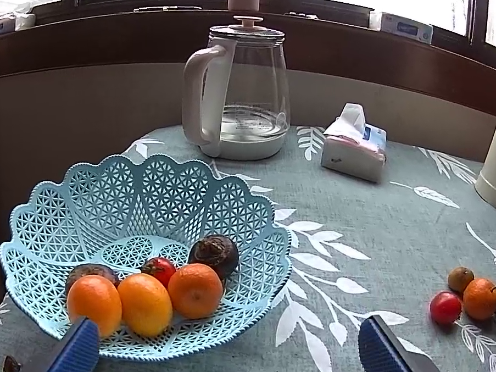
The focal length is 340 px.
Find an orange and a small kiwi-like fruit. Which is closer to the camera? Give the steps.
Orange: at (194, 287), depth ~ 22.8 cm
Small kiwi-like fruit: at (460, 277), depth ~ 27.6 cm
Depths: 22.8 < 27.6
Answer: orange
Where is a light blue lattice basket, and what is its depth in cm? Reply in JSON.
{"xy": [118, 212], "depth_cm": 31.2}
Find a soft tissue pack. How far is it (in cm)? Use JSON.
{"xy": [353, 148], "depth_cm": 45.1}
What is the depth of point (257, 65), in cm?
43.3
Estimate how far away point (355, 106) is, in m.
0.52
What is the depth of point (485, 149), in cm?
64.8
